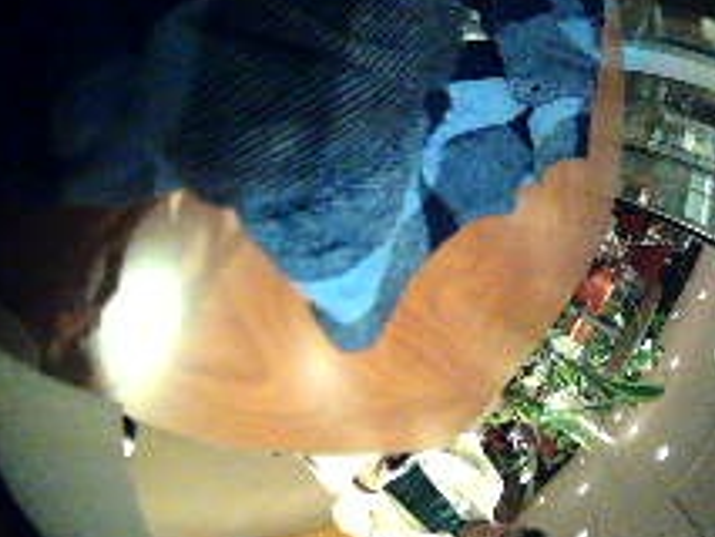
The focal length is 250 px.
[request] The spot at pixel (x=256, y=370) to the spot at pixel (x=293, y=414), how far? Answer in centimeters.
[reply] Approx. 4.8 cm
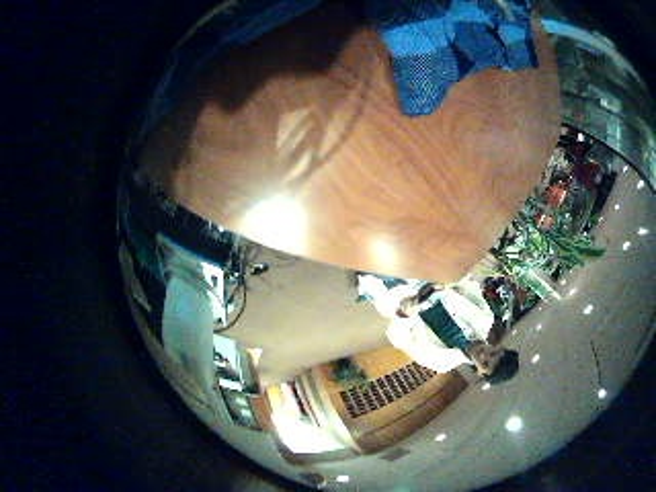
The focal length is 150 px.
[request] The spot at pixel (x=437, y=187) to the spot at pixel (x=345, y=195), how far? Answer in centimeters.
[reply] Approx. 8.9 cm
